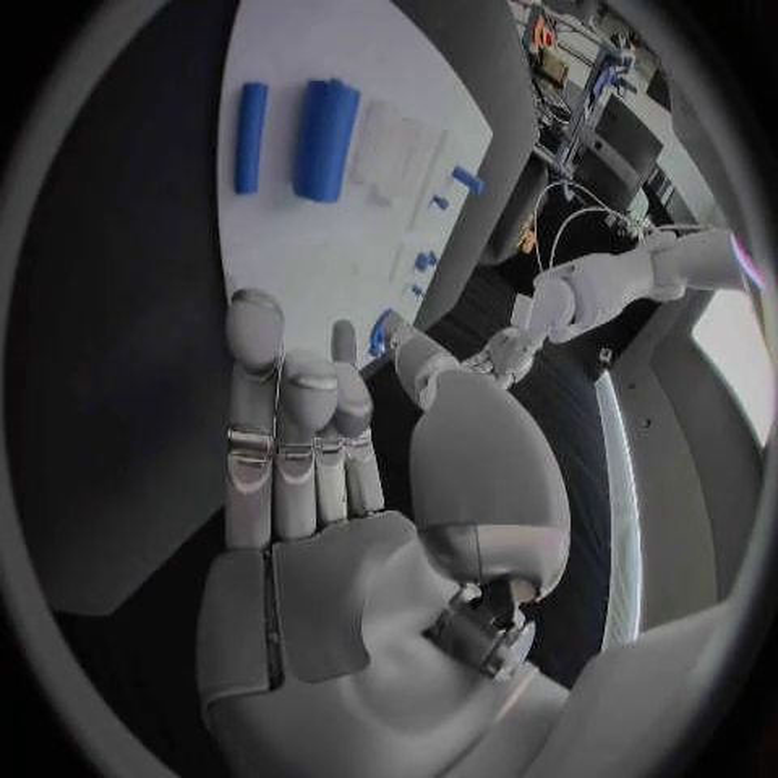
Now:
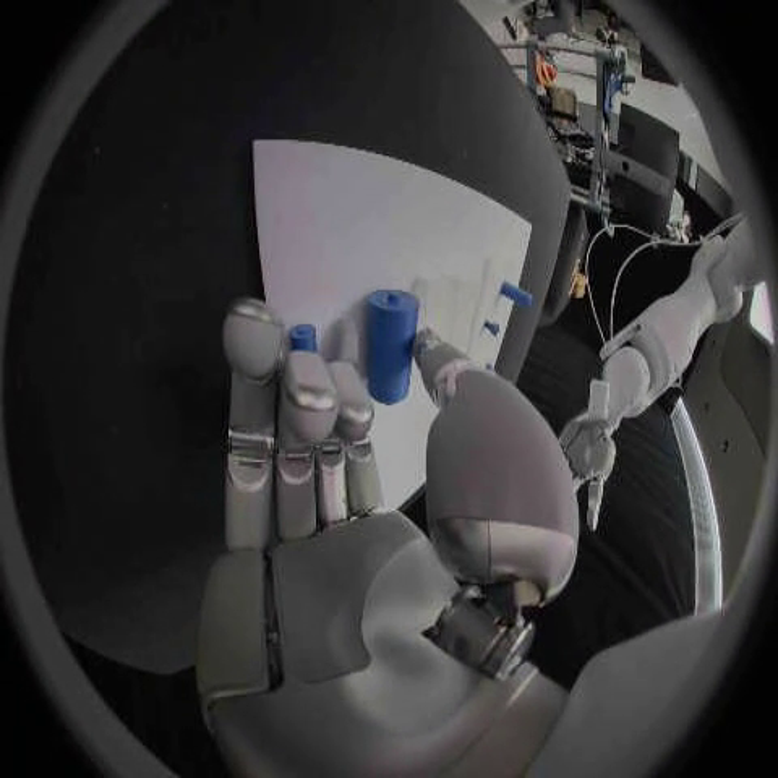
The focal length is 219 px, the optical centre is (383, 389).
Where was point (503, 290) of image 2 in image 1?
[456, 173]
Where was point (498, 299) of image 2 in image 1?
[450, 180]
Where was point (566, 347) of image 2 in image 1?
[506, 295]
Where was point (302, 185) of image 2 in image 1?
out of view
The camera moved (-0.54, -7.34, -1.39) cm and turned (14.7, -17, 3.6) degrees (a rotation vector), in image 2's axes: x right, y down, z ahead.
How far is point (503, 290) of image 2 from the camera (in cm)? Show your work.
In image 1: (456, 173)
Lens distortion: too large to triangulate
Estimated depth ≈ 26.6 cm
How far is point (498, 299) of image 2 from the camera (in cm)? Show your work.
In image 1: (450, 180)
Lens distortion: too large to triangulate
Estimated depth ≈ 27.7 cm
